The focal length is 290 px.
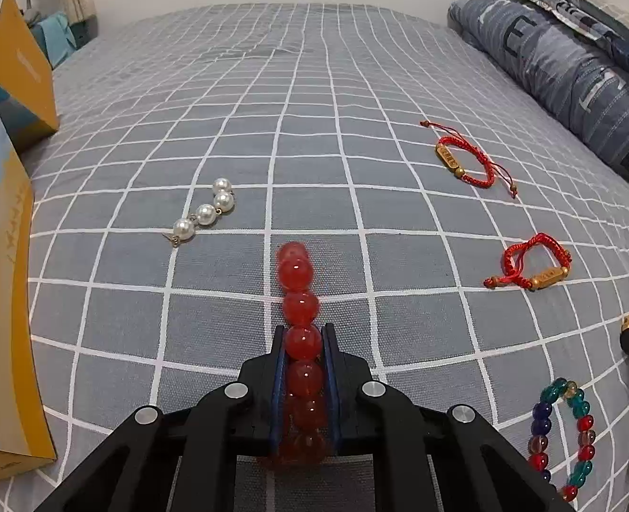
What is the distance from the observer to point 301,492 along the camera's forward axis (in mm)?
79

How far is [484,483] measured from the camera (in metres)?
0.038

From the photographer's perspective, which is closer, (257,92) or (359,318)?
(359,318)

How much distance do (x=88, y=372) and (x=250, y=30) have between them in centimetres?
82.8

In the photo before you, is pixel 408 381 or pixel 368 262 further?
pixel 368 262

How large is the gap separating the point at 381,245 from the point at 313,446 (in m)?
0.103

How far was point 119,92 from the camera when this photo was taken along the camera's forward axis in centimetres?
32.6

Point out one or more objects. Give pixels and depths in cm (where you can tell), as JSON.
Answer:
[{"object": "red bead bracelet", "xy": [298, 282]}, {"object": "grey checked bed sheet", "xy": [305, 120], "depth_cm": 23.9}, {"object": "orange box", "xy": [23, 73]}]

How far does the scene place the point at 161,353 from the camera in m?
0.109

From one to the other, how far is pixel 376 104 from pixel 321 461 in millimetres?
318

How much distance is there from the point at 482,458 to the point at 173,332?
0.403 feet

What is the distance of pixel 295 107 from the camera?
25.9 centimetres

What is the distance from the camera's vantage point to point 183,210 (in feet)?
0.514

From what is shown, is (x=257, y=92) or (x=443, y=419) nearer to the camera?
(x=443, y=419)

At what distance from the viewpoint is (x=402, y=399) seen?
69mm

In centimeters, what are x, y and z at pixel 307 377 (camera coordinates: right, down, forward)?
(-0.2, 4.1, 9.4)

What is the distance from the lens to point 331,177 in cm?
18.3

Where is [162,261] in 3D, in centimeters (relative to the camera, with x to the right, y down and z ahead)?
(-7.8, 0.2, 13.6)
